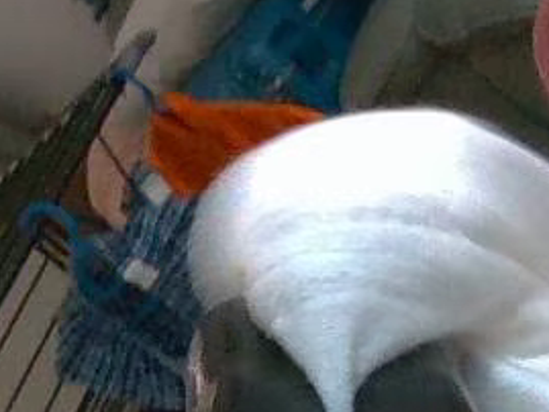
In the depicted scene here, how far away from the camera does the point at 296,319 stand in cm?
7.5

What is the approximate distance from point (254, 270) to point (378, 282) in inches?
0.48

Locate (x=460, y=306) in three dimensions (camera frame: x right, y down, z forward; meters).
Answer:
(0.019, 0.011, 0.086)

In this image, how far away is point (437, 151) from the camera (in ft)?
0.326

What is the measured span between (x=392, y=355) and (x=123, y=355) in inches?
34.77

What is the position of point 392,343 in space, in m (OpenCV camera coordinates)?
(0.011, 0.013, 0.075)

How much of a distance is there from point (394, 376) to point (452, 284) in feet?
0.053

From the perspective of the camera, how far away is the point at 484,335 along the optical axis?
0.095 meters

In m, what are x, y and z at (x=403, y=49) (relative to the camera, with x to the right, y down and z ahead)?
(0.158, -0.190, 1.047)

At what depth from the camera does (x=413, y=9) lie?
1037 mm

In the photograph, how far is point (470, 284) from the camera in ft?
0.288

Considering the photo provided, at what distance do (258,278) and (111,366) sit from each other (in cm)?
88.6

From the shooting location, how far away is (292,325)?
0.074 meters

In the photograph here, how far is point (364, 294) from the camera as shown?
7.6 centimetres

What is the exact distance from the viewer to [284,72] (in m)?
1.196

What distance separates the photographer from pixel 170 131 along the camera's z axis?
3.323ft
